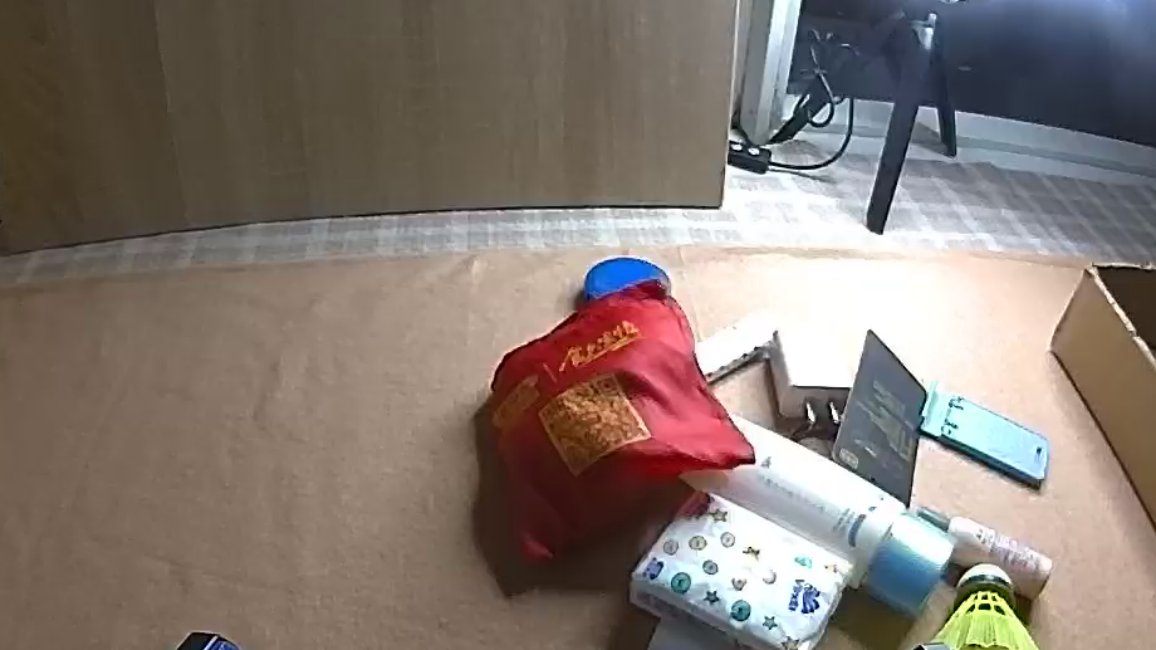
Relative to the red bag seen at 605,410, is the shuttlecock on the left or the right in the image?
right

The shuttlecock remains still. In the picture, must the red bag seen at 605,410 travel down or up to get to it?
down

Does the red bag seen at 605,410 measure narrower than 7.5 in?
Yes.

